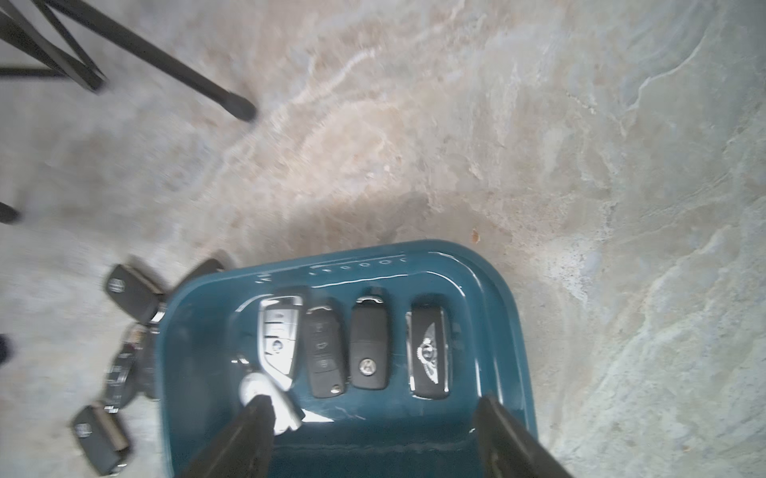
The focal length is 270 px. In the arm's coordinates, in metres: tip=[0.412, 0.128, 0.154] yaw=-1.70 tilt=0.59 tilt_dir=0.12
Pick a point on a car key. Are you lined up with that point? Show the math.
Car key: pixel (368, 351)
Spot straight below the gripper: (401, 331)
Gap right in the image ≈ -0.025 m
Gap up in the image ≈ -0.013 m
Image right, in the arm's axes = (cos(yaw), sin(yaw)) = (cos(-1.70), sin(-1.70)) = (-0.129, -0.992)
Image up, in the arm's axes = (-sin(yaw), cos(yaw)) = (0.992, -0.129)
Move = gap right · image right + gap up · image up = -0.025 · (-0.129, -0.992) + (-0.013) · (0.992, -0.129) = (-0.010, 0.026) m
Goal = tip + move = (0.412, 0.128) + (-0.010, 0.026) = (0.402, 0.154) m
Distance to move = √((-0.010)² + 0.026²) = 0.028 m
Lined up (within 0.02 m)? 0.028 ≥ 0.02, so no
